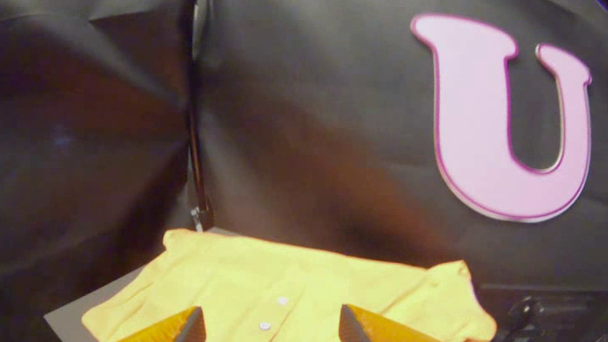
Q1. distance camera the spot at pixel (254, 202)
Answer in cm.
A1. Around 37.4 cm.

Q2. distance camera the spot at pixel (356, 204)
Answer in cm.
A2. Around 33.3 cm.

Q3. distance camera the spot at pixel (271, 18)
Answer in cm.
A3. Around 30.7 cm.

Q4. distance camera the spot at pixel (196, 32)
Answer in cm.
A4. Around 33.8 cm.

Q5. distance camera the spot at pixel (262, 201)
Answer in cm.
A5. Around 37.0 cm.

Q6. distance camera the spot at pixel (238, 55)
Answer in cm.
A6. Around 33.2 cm.

